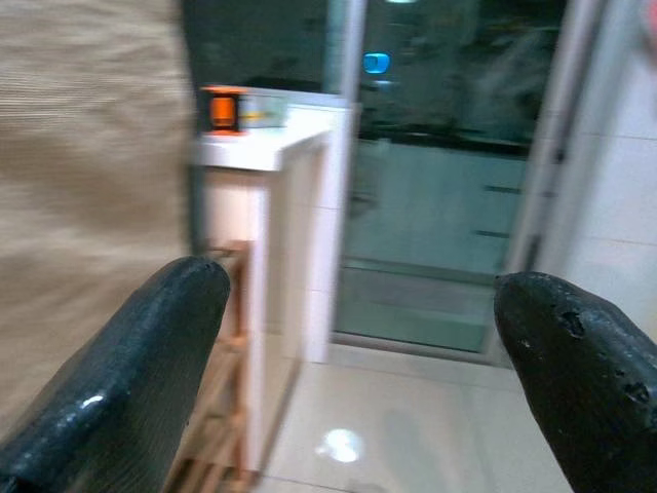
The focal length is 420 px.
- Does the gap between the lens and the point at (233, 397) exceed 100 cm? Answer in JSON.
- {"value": false}
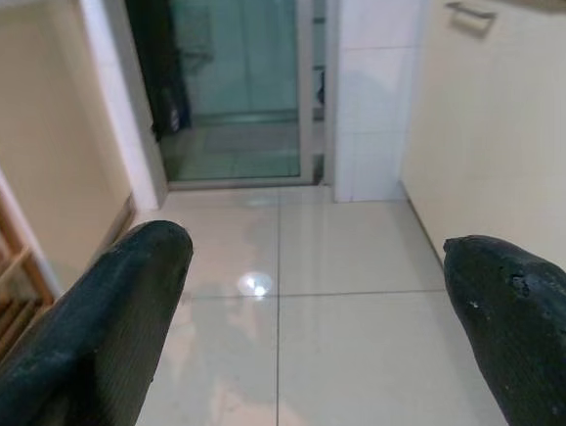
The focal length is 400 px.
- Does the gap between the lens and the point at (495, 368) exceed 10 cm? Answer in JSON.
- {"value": false}
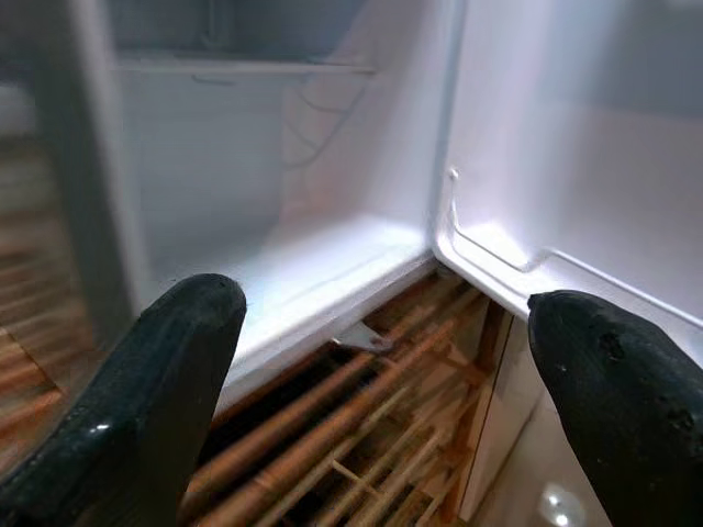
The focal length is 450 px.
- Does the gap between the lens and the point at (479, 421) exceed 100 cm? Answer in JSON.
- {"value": false}
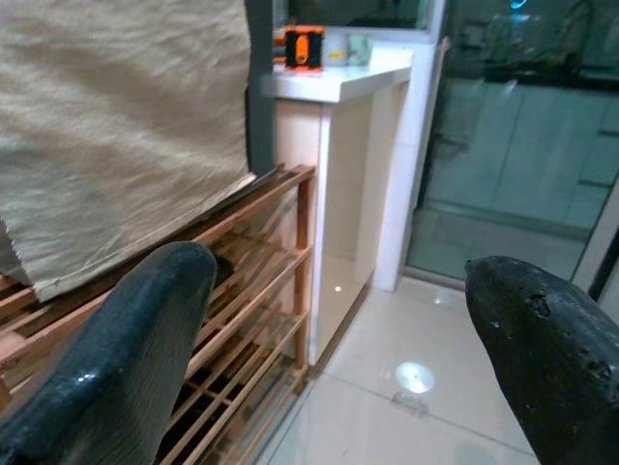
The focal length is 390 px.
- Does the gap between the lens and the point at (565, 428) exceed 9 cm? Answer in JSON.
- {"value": false}
